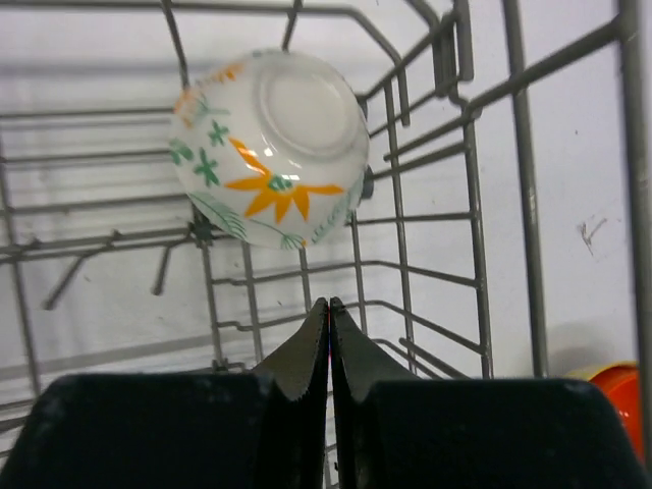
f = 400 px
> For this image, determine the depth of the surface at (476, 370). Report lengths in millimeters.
351mm
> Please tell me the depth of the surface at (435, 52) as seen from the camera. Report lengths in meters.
0.170m
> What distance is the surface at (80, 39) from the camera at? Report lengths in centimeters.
25.2cm
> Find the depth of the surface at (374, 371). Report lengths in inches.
3.3in
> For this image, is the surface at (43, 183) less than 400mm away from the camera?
yep
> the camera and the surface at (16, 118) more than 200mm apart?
yep
